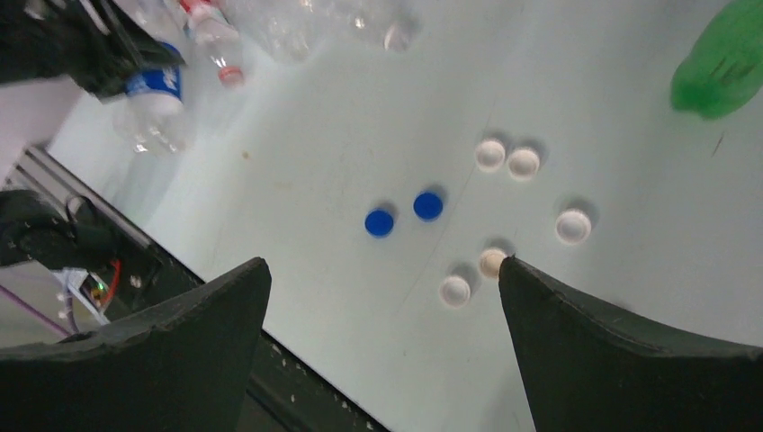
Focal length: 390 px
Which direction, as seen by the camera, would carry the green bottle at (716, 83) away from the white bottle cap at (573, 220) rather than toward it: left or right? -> right
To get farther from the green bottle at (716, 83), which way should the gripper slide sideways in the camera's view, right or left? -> left
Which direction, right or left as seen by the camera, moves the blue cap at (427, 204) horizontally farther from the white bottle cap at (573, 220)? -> left
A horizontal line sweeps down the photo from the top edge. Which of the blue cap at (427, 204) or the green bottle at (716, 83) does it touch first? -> the green bottle
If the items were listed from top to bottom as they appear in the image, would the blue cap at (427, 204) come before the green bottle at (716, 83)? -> no
